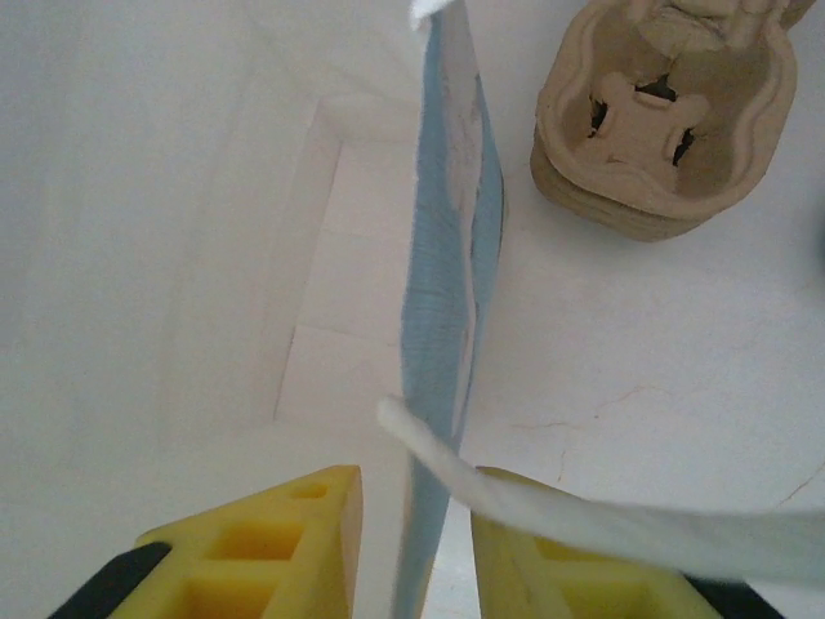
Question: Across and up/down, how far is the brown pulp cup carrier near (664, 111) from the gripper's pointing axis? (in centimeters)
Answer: In the end effector's frame, pointing the fingers straight at the brown pulp cup carrier near (664, 111) calls for a shift of 13.5 cm to the right and 4.6 cm up.

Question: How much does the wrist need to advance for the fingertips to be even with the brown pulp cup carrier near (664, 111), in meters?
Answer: The brown pulp cup carrier near (664, 111) is 0.224 m ahead.

